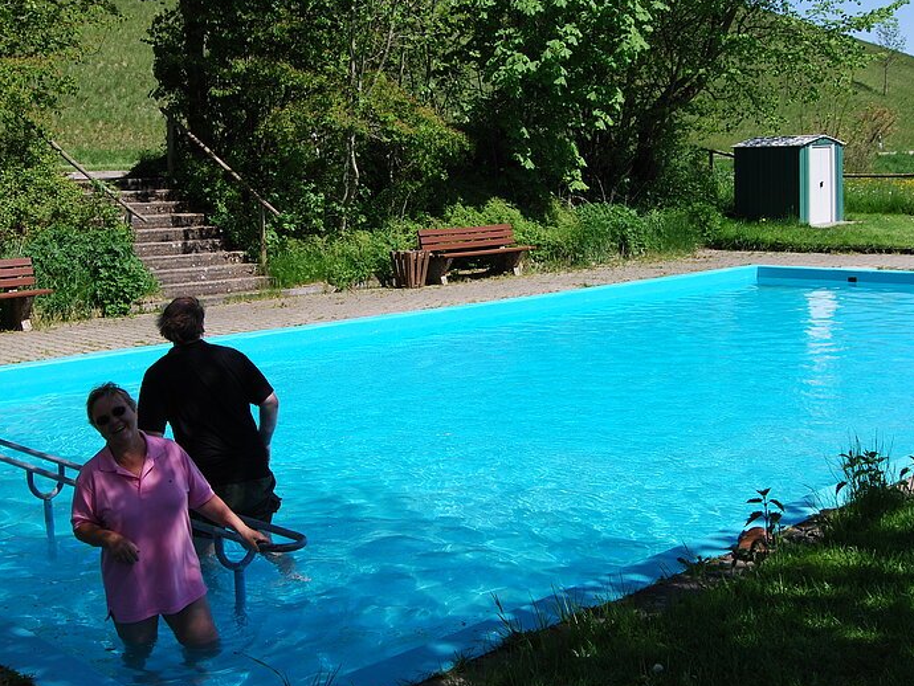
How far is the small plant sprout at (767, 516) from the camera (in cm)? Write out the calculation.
Opposite edges: (765, 488), (765, 544)
True size ~ 27.2 cm
Size in pixels = 544 - 488 = 56 px
Focal length ~ 1100 px
Depth = focal length * true size / size in pixels = 1100 * 27.2 / 56 = 534.3 cm
